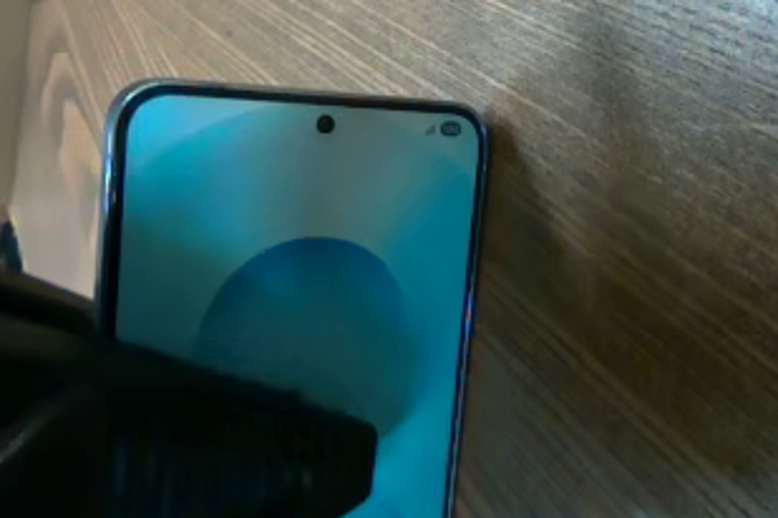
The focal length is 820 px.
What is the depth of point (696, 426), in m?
0.123
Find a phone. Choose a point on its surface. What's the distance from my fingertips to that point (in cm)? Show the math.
Where the fingertips would meet: at (496, 440), depth ≈ 9.5 cm
Phone: at (290, 197), depth ≈ 14.1 cm
Forward = object depth - fingertip depth = 14.1 - 9.5 = 4.6 cm
Right of the fingertips ≈ -3.6 cm
Down from the fingertips ≈ -2.5 cm
Total distance = √(forward² + right² + down²) = √(4.6² + (-3.6)² + (-2.5)²) = 6.4 cm
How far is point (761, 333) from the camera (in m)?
0.115
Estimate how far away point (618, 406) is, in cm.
13.6
